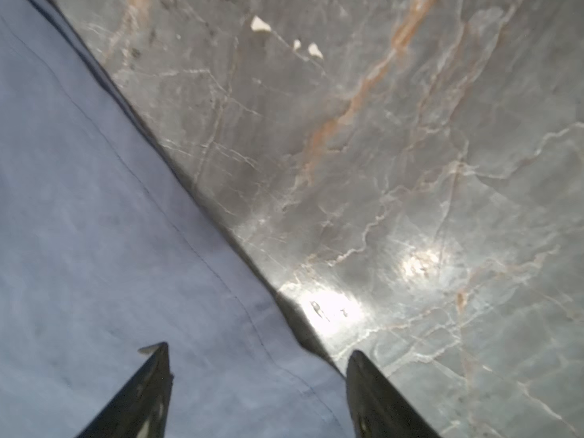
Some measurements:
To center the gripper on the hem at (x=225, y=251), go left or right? left
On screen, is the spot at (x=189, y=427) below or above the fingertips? below
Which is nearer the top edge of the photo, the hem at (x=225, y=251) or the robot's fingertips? the hem at (x=225, y=251)
